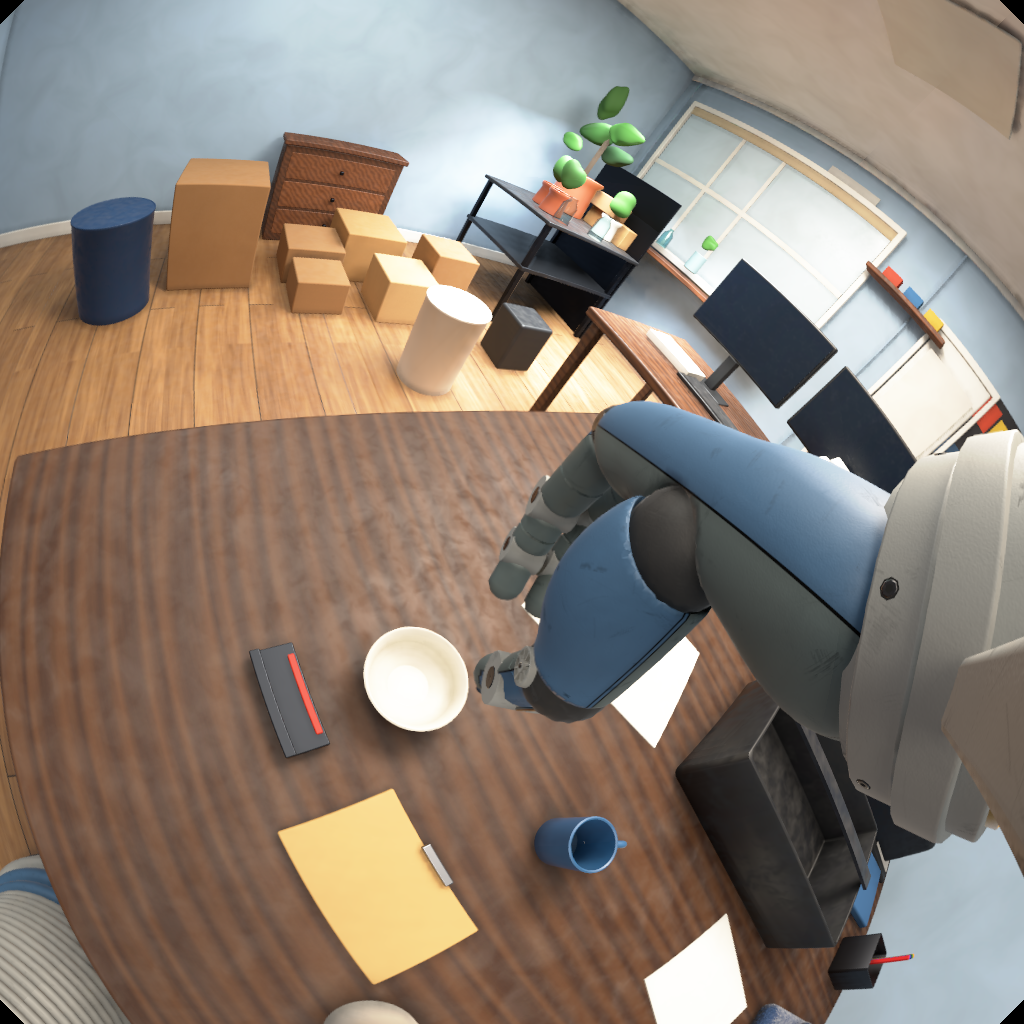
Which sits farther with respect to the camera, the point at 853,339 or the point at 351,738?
the point at 853,339

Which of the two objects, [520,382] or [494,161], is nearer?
[520,382]

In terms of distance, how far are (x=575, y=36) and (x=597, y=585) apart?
409.0 cm

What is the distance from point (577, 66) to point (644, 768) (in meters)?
4.280

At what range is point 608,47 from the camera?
1.910 metres

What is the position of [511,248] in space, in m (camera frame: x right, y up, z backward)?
(-0.004, 1.885, -2.651)

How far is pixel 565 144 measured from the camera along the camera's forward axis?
252.1 centimetres

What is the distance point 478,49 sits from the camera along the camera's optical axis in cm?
173.8

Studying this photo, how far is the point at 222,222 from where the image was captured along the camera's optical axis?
1.427m

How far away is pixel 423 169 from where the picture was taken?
2556 mm

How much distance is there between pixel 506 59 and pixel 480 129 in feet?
2.165

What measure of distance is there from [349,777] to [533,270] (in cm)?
289.5

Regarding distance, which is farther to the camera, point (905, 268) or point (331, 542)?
point (905, 268)

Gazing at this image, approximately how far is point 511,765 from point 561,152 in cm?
427.1

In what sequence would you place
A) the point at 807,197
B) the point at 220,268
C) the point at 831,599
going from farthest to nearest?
the point at 807,197, the point at 220,268, the point at 831,599

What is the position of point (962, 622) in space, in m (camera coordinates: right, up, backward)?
(0.064, -0.016, -0.035)

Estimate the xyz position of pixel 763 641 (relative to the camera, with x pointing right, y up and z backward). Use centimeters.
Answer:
(5.3, -2.7, -7.6)

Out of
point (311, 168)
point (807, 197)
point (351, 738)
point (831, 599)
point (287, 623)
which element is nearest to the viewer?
point (831, 599)

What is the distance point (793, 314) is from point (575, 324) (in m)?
2.135

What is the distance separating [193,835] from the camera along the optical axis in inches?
10.52

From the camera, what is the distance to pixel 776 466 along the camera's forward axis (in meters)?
0.088

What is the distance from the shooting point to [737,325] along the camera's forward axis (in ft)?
5.845

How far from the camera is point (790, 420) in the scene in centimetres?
168.5
